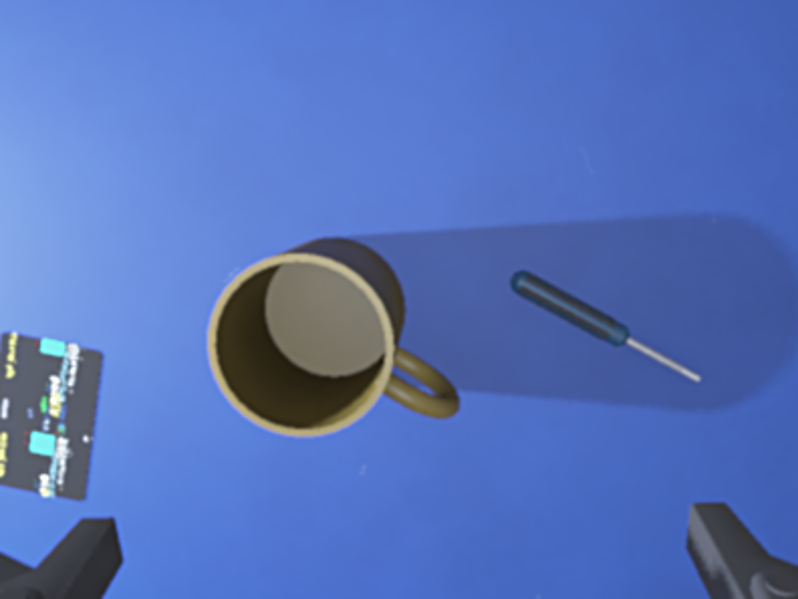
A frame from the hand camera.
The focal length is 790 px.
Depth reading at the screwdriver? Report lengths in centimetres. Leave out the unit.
38.8

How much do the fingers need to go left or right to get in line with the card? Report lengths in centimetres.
left 20.1

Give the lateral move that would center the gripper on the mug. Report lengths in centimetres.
left 5.2

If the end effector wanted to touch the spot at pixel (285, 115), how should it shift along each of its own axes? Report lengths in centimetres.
left 6.7, up 4.1, forward 28.1

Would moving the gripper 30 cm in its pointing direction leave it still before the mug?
No.

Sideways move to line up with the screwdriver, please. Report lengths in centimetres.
right 8.1

